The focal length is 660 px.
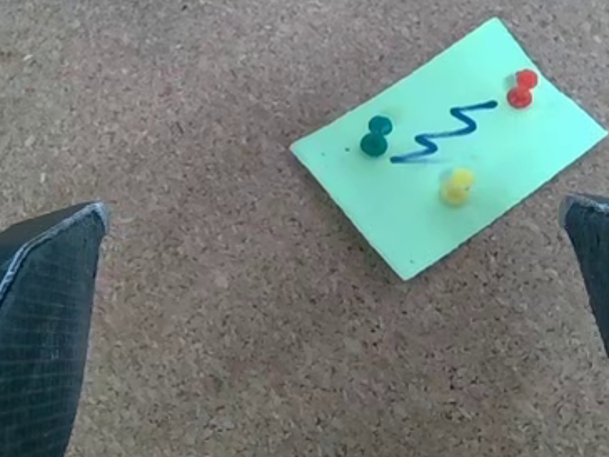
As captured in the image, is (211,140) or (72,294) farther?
(211,140)

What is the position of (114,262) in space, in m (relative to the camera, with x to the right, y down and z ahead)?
(-0.053, 0.009, 0.181)

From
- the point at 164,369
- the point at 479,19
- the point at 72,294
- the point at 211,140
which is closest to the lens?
the point at 72,294

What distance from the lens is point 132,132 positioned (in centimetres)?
19.7

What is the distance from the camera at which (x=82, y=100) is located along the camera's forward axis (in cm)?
20.0

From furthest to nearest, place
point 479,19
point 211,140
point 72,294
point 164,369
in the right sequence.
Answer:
1. point 479,19
2. point 211,140
3. point 164,369
4. point 72,294

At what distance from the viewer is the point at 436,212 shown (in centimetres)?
18.9

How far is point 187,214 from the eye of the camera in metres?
0.19

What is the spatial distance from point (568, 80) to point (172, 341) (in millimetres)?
147

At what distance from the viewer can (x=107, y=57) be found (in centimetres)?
20.7

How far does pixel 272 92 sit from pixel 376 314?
3.00 inches

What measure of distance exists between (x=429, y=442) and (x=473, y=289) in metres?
0.04

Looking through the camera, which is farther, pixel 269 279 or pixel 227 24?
pixel 227 24

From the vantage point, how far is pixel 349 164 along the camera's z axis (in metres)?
0.19

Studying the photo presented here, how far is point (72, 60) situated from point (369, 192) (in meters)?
0.10

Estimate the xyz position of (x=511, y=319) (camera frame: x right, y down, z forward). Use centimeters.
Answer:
(5.6, 2.4, 18.0)

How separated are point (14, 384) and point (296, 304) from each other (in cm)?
11.2

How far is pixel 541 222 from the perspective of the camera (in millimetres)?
191

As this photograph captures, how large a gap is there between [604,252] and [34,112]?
0.17m

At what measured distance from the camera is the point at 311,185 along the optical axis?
19.3 cm

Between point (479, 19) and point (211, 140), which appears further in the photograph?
point (479, 19)

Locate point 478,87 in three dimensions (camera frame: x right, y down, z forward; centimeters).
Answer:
(5.5, -4.5, 20.5)

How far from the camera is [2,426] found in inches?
2.68
